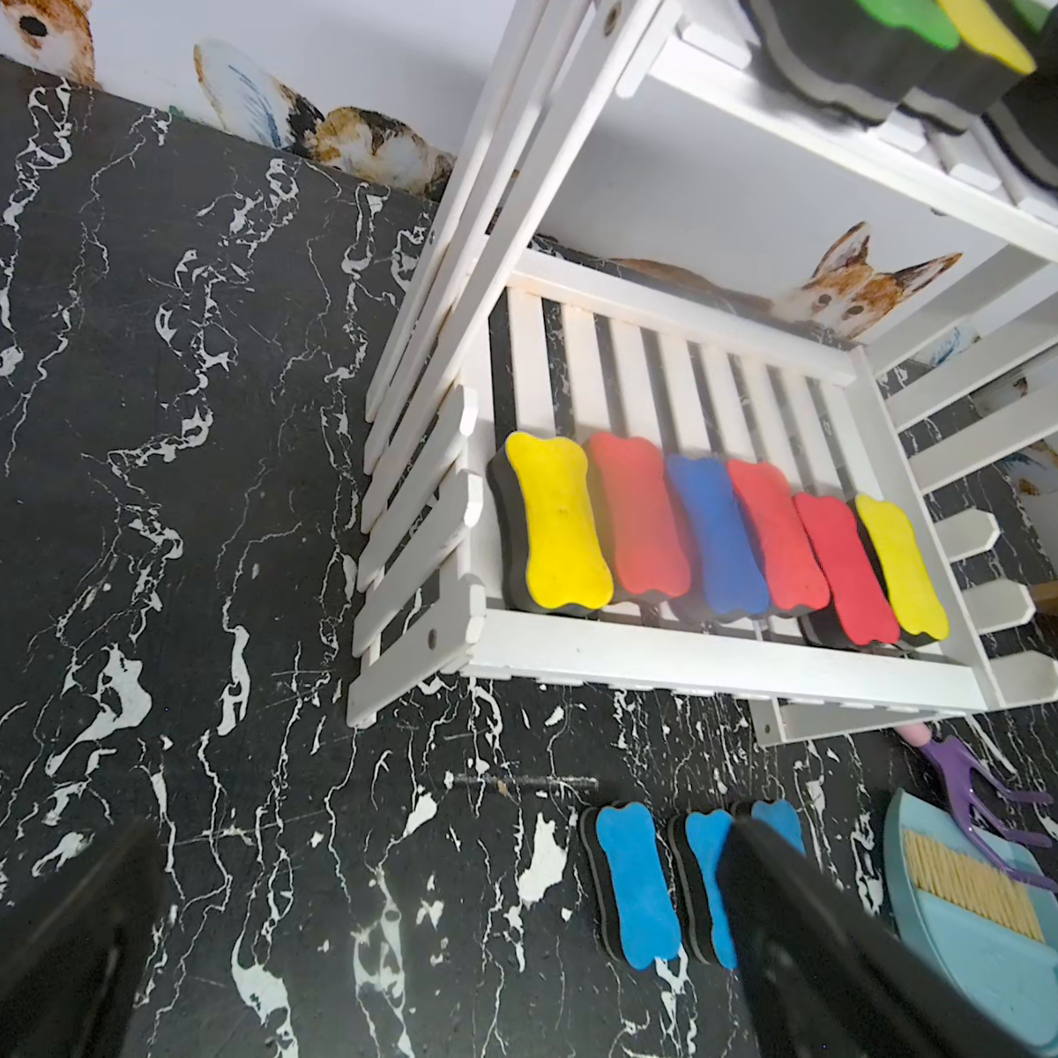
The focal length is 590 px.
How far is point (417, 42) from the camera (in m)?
0.44
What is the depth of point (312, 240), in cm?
45.6
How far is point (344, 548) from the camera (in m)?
0.36
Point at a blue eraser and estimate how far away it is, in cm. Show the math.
Pixel: (735, 585)
Endpoints: (714, 459), (724, 620)
Size in pixels = √((724 - 714)² + (620 - 459)²) = 161 px
Physical size ≈ 7.2 cm
Depth = focal length × physical size / size in pixels = 590 × 7.2 / 161 = 26.4 cm
